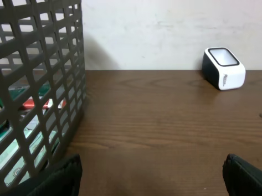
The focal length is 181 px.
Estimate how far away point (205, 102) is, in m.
0.454
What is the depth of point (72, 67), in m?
0.302
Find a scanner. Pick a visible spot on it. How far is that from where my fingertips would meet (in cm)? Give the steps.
Where the fingertips would meet: at (149, 163), depth ≈ 9.5 cm
Scanner: at (225, 68), depth ≈ 48.0 cm
Forward = object depth - fingertip depth = 48.0 - 9.5 = 38.5 cm
Right of the fingertips ≈ 19.8 cm
Down from the fingertips ≈ -11.8 cm
Straight-line distance = sqrt(forward^2 + right^2 + down^2) = sqrt(38.5^2 + 19.8^2 + (-11.8)^2) = 44.9 cm
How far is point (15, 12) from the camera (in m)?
0.146
